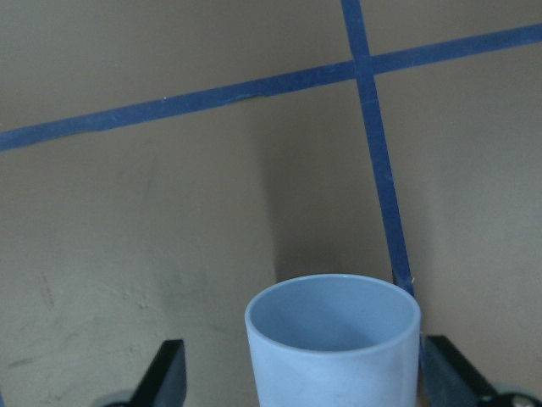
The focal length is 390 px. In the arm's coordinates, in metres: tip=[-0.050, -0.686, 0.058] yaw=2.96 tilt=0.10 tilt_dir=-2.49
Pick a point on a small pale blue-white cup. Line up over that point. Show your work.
Small pale blue-white cup: at (332, 362)
Going straight down, the gripper lands at: (302, 346)
Gap right in the picture ~ 0.009 m
Gap up in the picture ~ 0.000 m
Picture right, in the arm's axes = (cos(yaw), sin(yaw)) = (cos(2.96), sin(2.96)) = (-0.984, 0.181)
Picture up, in the arm's axes = (-sin(yaw), cos(yaw)) = (-0.181, -0.984)
Move = gap right * picture right + gap up * picture up = 0.009 * (-0.984, 0.181) + 0.000 * (-0.181, -0.984) = (-0.009, 0.002) m
Goal = tip + move = (-0.050, -0.686) + (-0.009, 0.002) = (-0.059, -0.684) m
Length of the move = sqrt((-0.009)**2 + 0.002**2) = 0.009 m
Already lined up (within 0.02 m)? 0.009 < 0.02, so yes
